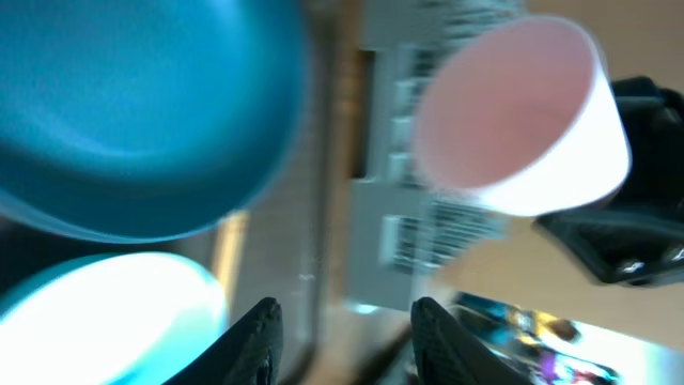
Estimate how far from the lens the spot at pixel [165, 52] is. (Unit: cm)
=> 21.8 cm
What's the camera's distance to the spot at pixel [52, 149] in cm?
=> 17.7 cm
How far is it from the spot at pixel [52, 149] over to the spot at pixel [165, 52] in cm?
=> 8.6 cm
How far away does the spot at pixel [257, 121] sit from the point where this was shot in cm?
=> 25.8 cm
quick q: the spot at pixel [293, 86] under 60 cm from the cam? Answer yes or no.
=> yes
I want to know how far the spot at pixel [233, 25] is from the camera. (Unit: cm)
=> 25.0 cm
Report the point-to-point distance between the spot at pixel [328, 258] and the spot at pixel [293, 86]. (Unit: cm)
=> 21.6 cm
